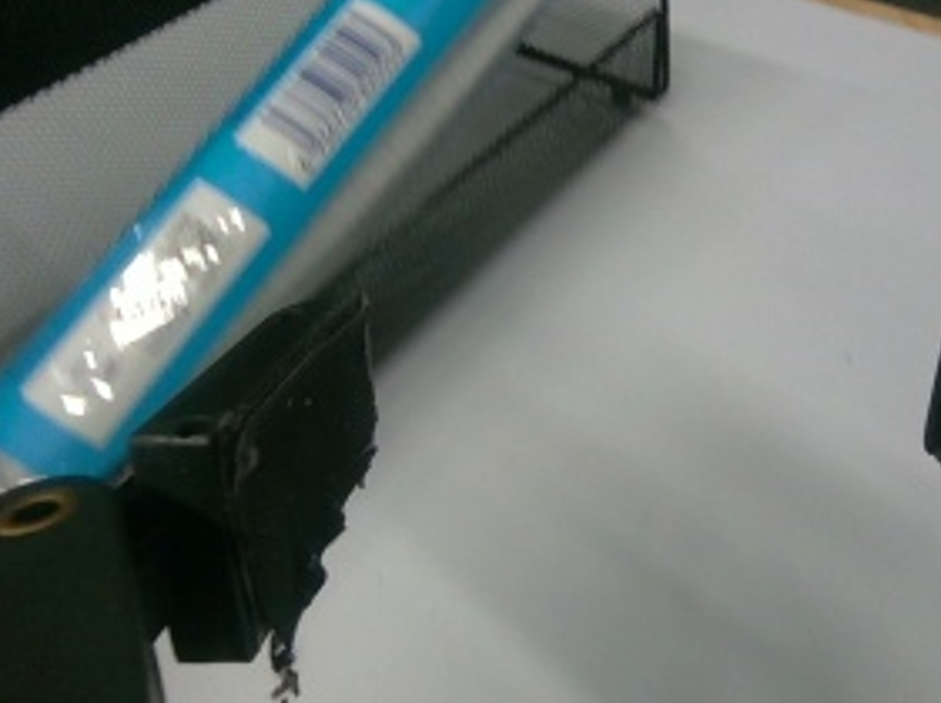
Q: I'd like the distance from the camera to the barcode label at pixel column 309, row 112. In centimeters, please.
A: 22.1
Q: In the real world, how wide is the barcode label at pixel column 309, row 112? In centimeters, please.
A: 2.4
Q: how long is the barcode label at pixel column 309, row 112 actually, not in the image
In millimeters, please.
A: 60
